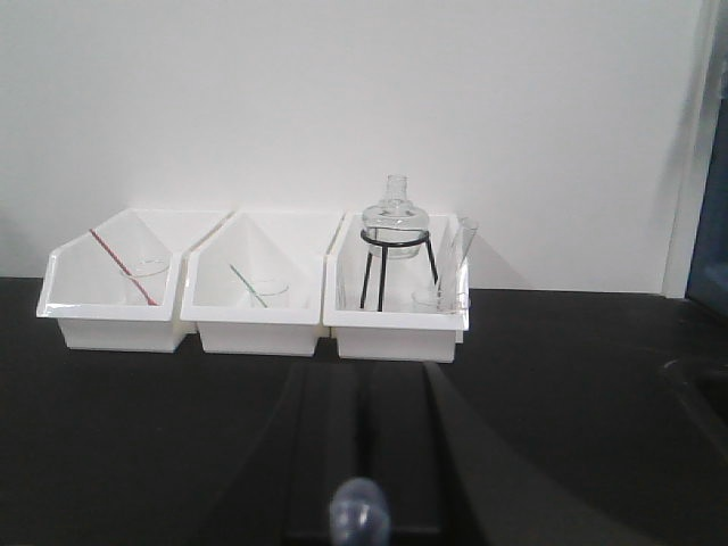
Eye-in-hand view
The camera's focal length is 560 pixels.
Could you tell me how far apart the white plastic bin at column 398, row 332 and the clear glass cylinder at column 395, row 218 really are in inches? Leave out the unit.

5.0

